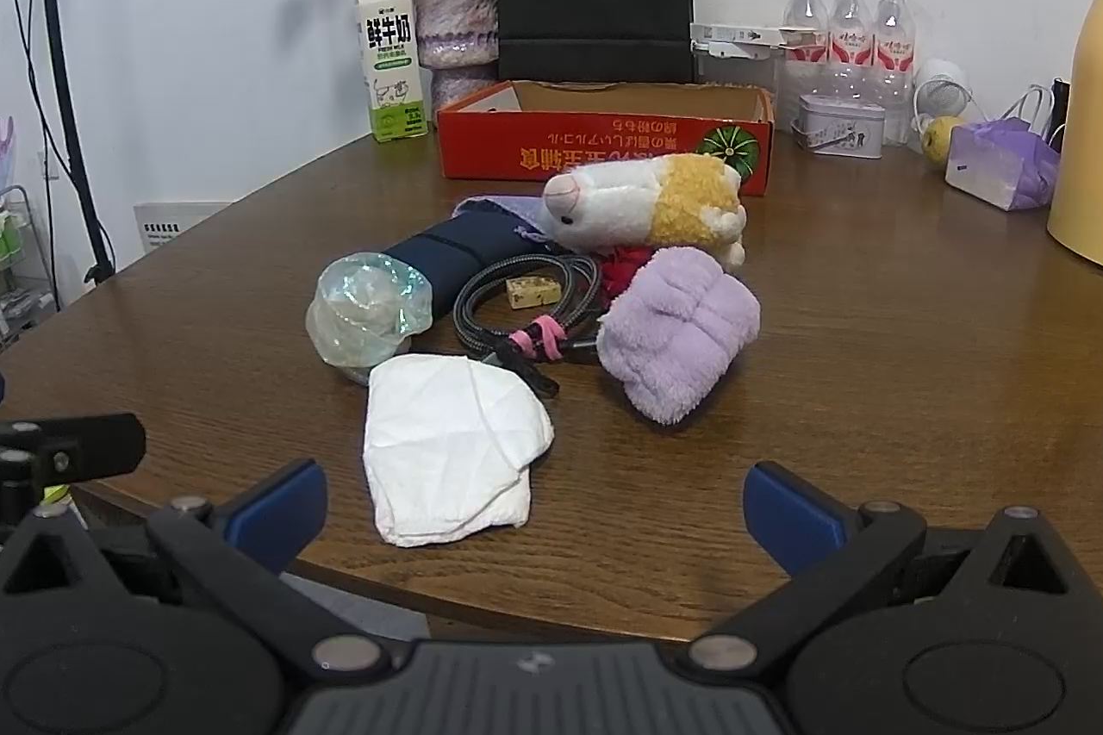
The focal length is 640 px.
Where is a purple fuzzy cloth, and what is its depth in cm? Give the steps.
Location: (678, 330)
Edges: (623, 291), (723, 375)
Size in pixels = √((723 − 623)² + (375 − 291)²) = 131 px
True size ≈ 5.5 cm
Distance = focal length × true size ÷ size in pixels = 640 × 5.5 ÷ 131 = 26.9 cm
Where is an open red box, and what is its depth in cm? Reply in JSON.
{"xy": [605, 140], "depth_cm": 58.3}
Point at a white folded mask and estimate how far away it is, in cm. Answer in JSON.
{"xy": [450, 451], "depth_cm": 26.1}
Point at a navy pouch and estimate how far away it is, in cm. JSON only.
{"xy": [463, 244], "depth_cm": 41.4}
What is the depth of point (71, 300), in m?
1.562
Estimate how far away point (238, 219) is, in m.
0.598
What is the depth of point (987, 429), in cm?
25.7
